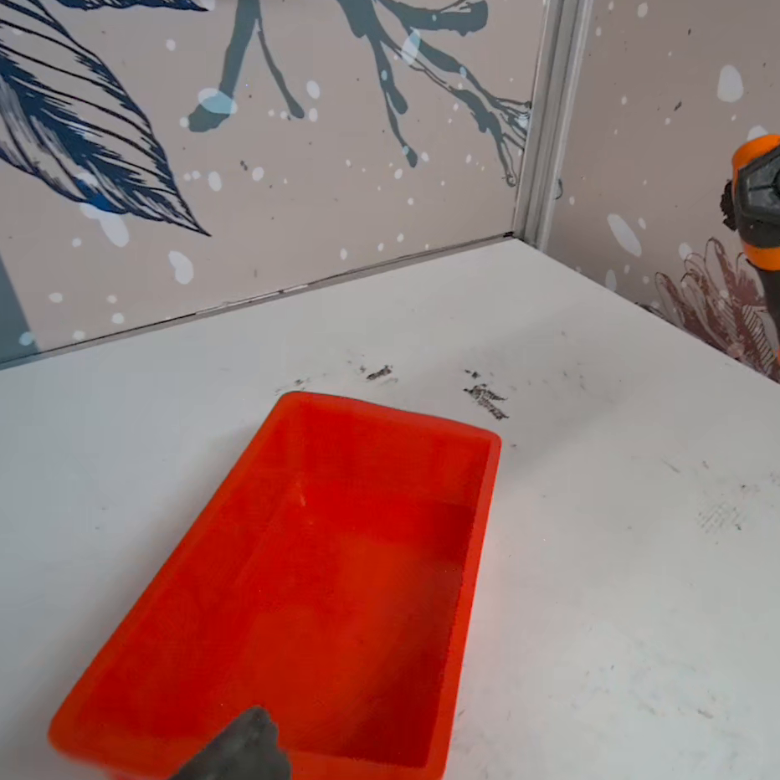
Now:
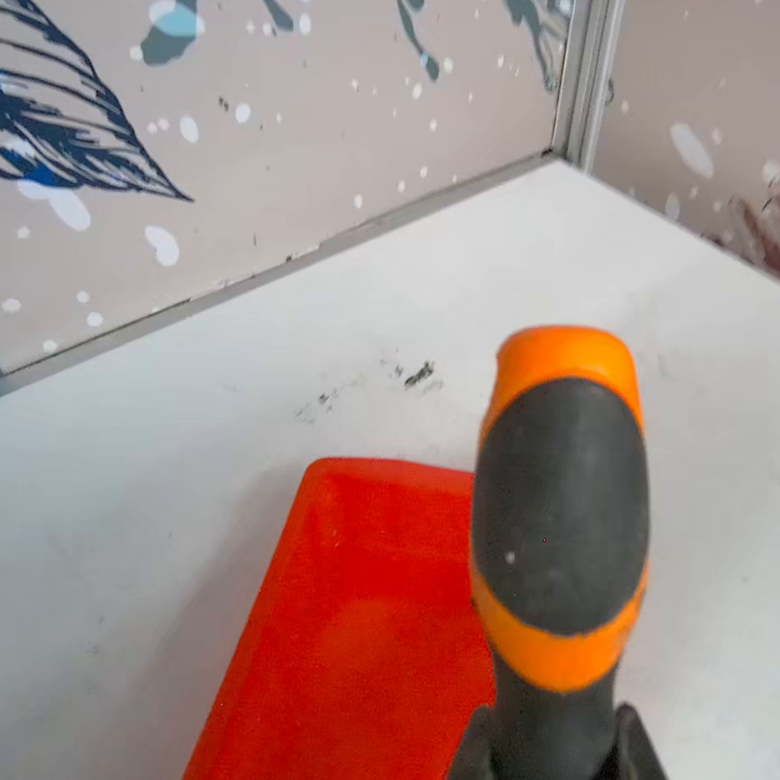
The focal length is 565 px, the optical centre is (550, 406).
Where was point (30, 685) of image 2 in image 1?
[44, 545]
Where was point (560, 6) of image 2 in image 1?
[518, 122]
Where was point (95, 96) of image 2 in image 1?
[149, 149]
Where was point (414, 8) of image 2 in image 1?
[399, 112]
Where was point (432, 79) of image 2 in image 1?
[411, 165]
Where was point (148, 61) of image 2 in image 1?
[192, 129]
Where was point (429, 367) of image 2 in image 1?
[388, 369]
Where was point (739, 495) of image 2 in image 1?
[633, 473]
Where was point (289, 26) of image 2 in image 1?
[301, 115]
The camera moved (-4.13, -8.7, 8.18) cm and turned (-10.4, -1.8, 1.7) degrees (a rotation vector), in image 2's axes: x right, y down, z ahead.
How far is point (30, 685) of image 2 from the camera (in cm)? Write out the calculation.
Match in image 1: (44, 545)
Lens distortion: small, but non-square pixels can throw off triangulation
Depth ≈ 23.4 cm
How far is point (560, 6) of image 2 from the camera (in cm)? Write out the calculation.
Match in image 1: (518, 122)
Lens distortion: small, but non-square pixels can throw off triangulation
Depth ≈ 58.0 cm
